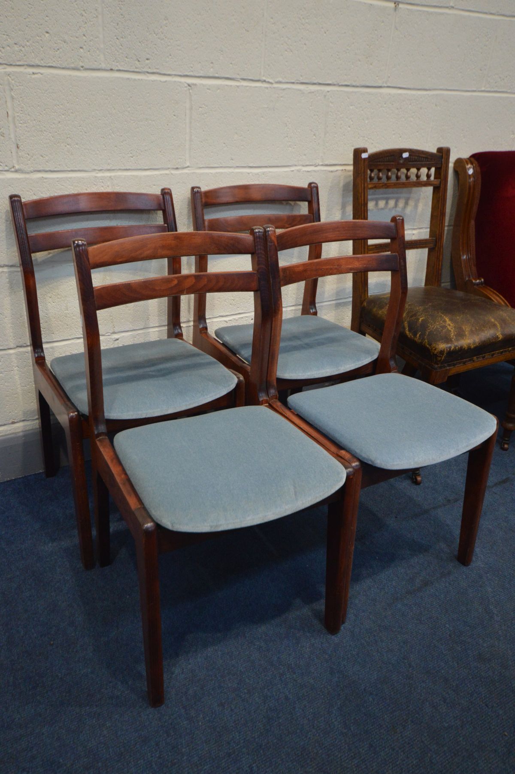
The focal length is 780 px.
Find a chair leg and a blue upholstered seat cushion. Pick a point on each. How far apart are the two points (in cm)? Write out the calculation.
Chair leg: at (151, 613), depth ≈ 139.5 cm
Blue upholstered seat cushion: at (226, 469), depth ≈ 143.3 cm
Difference across the image ≈ 28.6 cm
Depth difference = 143.3 - 139.5 = 3.8 cm
Straight-line distance = √(difference across the image² + depth difference²) = √(28.6² + 3.8²) = 28.9 cm
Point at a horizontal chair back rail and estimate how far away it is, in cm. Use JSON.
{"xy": [339, 268], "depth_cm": 177.1}
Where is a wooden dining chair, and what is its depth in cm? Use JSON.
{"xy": [205, 445], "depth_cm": 150.2}
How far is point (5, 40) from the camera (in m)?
1.70
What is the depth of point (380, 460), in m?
1.52
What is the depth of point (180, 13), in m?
1.87
